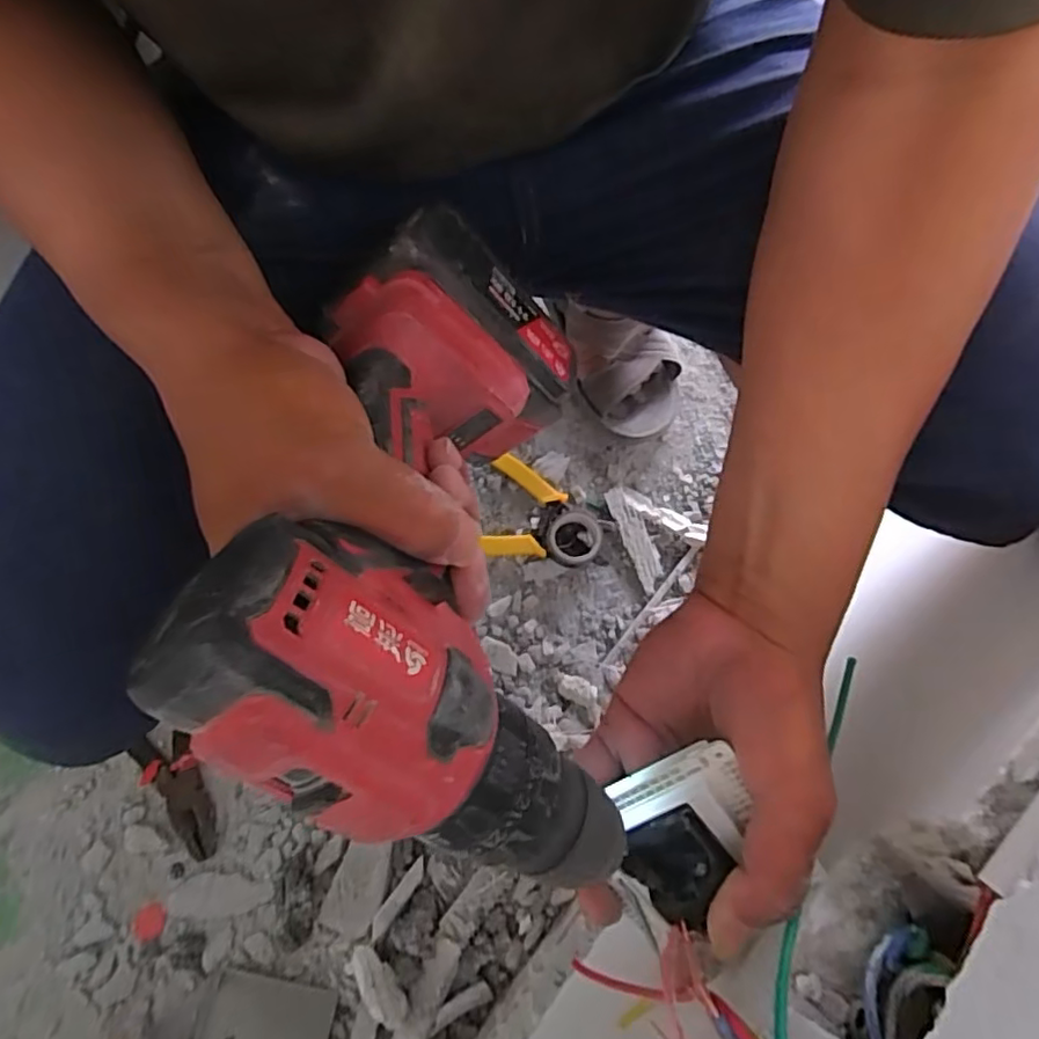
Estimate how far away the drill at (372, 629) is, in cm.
26.7
